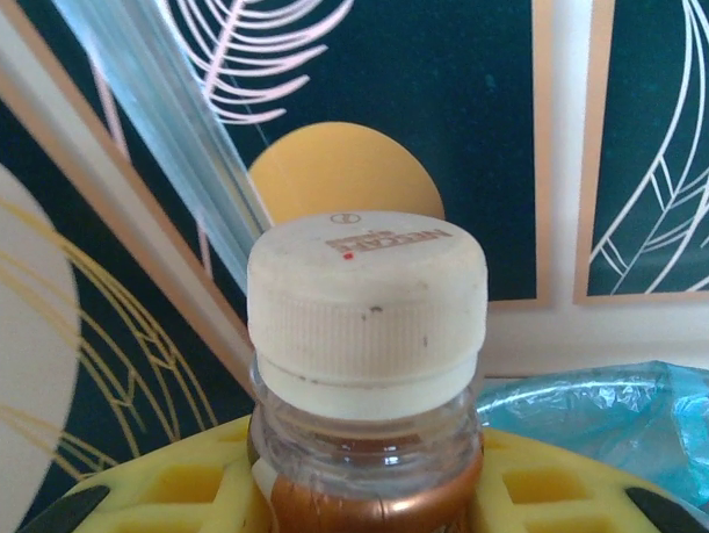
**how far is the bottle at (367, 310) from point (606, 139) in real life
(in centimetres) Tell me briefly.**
My estimate is 30.5cm.

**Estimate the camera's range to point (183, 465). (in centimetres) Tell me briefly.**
Its depth is about 7.0cm.

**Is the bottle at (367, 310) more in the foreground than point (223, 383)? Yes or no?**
Yes.

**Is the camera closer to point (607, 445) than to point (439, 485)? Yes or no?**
No.

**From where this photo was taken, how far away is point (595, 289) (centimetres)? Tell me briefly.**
Roughly 39.8cm from the viewpoint.

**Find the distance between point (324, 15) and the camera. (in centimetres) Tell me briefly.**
It's 27.6cm away.

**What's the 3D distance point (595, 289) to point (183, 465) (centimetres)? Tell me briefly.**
About 40.5cm apart.

